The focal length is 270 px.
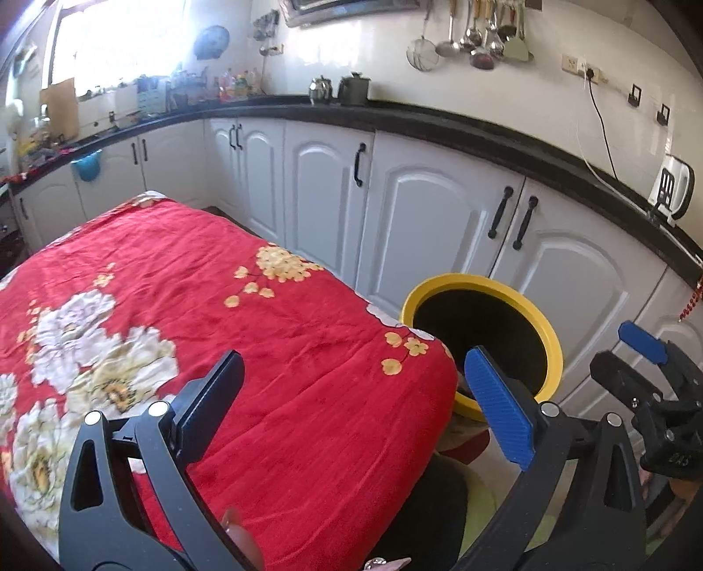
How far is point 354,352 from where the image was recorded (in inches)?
9.57

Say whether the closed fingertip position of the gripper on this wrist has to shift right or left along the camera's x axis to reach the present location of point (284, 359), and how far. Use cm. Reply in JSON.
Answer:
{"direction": "left", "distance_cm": 6.0}

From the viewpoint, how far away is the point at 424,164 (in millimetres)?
587

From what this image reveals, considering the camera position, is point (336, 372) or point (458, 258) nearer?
point (336, 372)

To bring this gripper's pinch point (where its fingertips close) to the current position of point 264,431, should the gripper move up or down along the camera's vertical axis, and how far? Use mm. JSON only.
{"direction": "down", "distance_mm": 81}

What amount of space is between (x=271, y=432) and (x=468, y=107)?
1211 millimetres

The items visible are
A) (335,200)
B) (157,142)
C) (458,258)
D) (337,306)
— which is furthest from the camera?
(157,142)

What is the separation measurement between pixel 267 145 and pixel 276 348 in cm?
96.0

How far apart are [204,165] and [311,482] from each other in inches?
67.81

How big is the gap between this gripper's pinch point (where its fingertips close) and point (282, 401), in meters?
0.11

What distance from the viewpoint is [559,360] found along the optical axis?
0.31 meters

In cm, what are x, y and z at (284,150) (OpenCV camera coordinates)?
(-24.2, -47.3, 89.4)

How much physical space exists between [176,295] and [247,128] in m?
1.02

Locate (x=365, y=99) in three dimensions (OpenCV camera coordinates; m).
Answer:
(0.071, -0.865, 1.096)

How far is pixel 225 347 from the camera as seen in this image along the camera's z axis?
0.23 m

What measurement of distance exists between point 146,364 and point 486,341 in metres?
0.54

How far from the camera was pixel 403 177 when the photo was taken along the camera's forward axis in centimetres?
64.2

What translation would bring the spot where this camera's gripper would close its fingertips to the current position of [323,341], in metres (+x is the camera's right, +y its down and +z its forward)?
(-0.026, 0.024, 0.120)

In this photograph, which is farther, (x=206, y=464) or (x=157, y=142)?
(x=157, y=142)

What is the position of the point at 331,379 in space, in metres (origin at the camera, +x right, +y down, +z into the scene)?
(-0.016, 0.085, 0.220)

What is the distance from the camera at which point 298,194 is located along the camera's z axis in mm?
950

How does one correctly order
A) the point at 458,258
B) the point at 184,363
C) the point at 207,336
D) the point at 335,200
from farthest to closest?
the point at 335,200 > the point at 458,258 > the point at 207,336 > the point at 184,363

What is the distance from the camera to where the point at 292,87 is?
1.40 meters

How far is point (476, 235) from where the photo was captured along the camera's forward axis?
58.0 centimetres

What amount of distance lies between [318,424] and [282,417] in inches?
1.15

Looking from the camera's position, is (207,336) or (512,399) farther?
(207,336)

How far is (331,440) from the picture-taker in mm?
177
